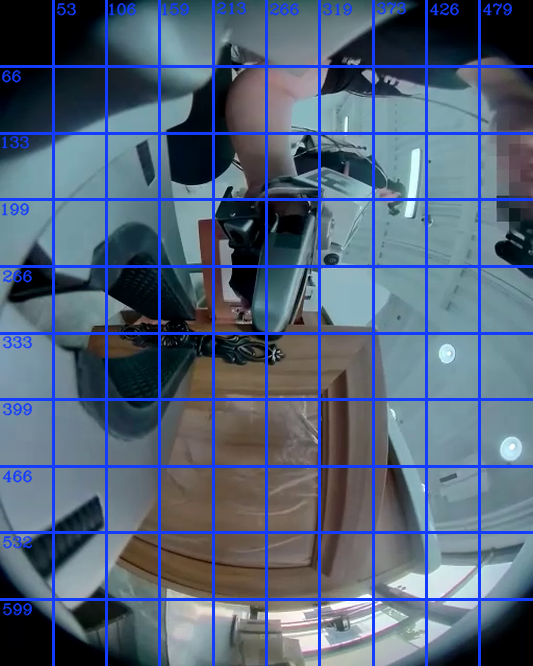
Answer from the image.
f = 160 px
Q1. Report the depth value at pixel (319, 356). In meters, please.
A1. approximately 0.12 m

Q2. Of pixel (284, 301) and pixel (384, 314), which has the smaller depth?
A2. pixel (284, 301)

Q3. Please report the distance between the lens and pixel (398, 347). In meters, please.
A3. approximately 5.39 m

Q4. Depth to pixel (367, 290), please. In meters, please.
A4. approximately 3.42 m

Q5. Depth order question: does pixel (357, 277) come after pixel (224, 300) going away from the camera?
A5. yes

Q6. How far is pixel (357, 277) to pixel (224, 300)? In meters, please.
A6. approximately 3.51 m

